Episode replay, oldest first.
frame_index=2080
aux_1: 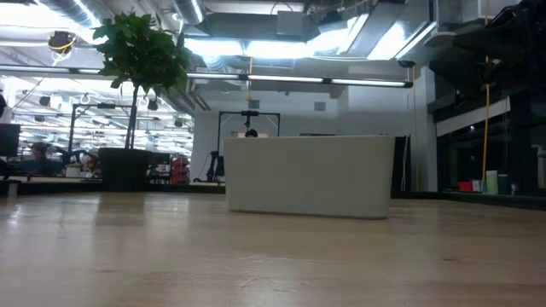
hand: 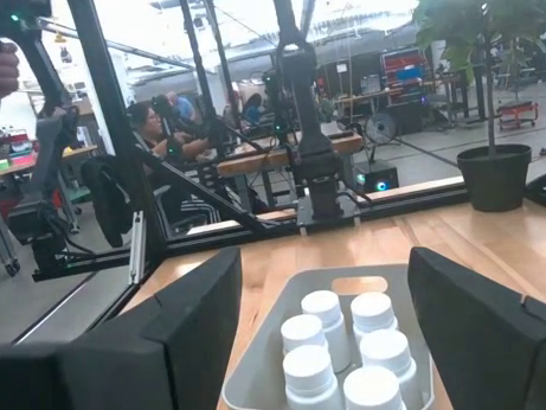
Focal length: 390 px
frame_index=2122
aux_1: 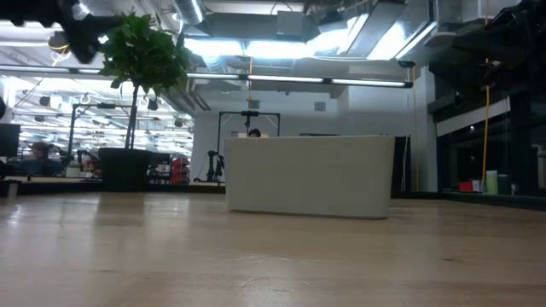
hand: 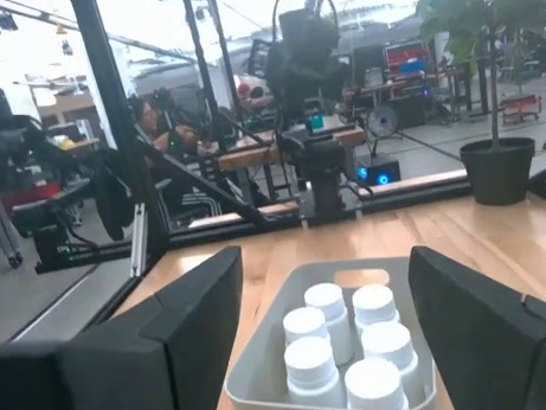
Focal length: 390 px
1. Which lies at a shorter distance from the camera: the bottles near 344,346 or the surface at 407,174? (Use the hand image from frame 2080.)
the bottles near 344,346
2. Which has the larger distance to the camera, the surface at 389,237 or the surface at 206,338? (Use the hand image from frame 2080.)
the surface at 389,237
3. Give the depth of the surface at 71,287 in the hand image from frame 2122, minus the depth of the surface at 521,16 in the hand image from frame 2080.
93.1 in
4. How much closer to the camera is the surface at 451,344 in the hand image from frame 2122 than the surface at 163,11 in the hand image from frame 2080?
170.5 in
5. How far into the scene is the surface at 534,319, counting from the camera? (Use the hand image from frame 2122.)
around 2.4 in
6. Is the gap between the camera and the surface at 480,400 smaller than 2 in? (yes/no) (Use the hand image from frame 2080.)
no
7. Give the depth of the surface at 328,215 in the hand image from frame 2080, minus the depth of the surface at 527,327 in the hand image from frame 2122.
27.6 in
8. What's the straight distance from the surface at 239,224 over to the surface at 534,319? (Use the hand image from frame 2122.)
around 30.0 in
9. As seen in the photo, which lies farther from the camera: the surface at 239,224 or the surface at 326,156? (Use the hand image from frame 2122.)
the surface at 239,224
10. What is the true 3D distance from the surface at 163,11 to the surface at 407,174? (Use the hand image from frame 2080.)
around 128.5 in
